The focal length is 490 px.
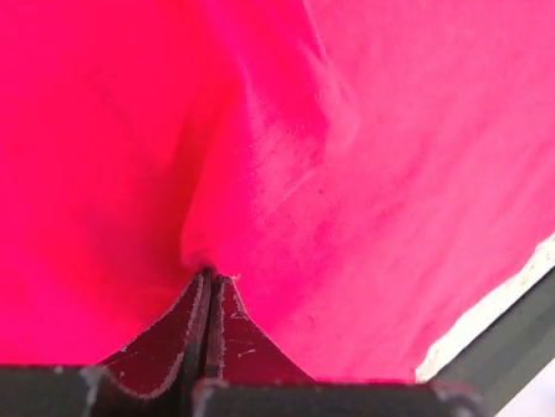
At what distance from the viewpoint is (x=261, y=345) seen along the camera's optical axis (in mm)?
90

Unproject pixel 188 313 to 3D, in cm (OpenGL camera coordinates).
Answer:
(-2.0, -2.3, -10.6)

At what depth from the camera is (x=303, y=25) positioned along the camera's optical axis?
0.157m

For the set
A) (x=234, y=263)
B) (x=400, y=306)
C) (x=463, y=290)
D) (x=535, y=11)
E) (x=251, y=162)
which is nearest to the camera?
(x=251, y=162)

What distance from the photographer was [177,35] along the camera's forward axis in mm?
145

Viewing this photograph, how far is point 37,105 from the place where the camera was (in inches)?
5.22

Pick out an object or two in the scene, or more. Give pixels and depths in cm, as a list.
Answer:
- cloth (373,112): 20.7 cm

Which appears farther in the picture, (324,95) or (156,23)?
(324,95)

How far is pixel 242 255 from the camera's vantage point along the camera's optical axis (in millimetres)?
197

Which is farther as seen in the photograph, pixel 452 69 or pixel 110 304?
pixel 452 69

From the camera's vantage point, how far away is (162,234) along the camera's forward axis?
0.168 m

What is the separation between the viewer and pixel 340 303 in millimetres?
249

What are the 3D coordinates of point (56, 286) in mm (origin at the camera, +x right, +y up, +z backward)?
(-74, -26, -155)

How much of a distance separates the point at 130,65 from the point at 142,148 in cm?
2.6

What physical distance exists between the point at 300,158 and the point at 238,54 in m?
0.044

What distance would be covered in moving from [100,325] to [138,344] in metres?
0.091

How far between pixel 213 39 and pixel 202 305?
3.17 inches

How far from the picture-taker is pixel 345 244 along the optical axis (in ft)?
0.760
